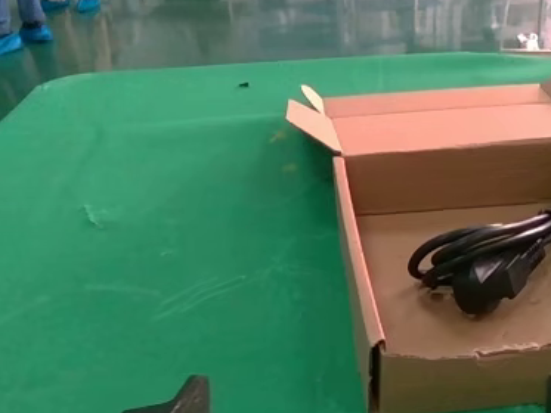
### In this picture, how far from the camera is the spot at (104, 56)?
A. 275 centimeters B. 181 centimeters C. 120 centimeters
A

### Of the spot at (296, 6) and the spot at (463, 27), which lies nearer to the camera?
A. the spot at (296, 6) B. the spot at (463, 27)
B

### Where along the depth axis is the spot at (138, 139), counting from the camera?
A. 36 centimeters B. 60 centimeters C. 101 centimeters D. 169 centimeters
B

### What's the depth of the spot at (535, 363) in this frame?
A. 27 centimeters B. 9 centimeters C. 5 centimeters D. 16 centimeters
A

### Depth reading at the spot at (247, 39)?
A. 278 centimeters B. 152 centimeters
A

